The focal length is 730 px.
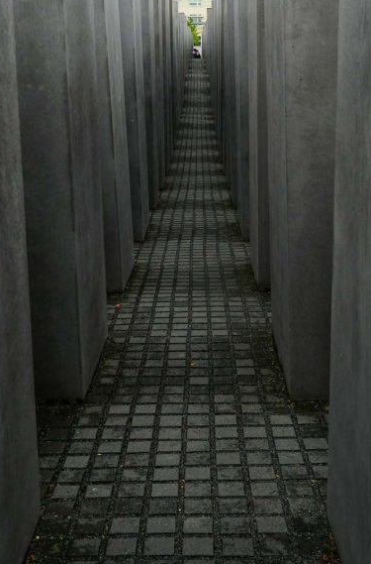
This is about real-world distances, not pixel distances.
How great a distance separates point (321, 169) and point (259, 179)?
8.76 ft

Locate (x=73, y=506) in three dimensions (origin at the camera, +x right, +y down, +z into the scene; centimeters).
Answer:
(-70, 140, 480)

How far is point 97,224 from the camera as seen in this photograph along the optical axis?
7054mm

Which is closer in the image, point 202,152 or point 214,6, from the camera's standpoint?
point 202,152

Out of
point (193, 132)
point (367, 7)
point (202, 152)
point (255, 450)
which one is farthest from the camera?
point (193, 132)

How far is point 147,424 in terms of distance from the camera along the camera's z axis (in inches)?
227

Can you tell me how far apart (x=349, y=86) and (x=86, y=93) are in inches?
135

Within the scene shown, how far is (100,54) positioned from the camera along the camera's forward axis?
26.0 ft

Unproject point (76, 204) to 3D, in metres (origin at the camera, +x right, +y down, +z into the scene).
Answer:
(-0.89, -0.63, 5.92)

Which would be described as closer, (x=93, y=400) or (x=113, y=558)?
(x=113, y=558)

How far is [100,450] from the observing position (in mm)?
5446

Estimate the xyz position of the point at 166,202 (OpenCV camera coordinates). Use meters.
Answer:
(-0.38, -1.63, 14.81)

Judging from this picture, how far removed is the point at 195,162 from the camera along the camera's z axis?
2016 centimetres

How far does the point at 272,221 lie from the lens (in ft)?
23.0

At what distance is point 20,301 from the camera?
4106 millimetres

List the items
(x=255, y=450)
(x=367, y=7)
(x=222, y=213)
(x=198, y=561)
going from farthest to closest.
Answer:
(x=222, y=213)
(x=255, y=450)
(x=198, y=561)
(x=367, y=7)

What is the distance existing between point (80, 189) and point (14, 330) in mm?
2349

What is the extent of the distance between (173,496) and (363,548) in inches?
60.2

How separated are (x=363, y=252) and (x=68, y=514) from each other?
2.57m

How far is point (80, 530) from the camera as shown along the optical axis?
4566 mm

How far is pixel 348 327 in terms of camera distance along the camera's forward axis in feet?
12.5

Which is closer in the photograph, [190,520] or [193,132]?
[190,520]

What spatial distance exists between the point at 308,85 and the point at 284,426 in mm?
2595
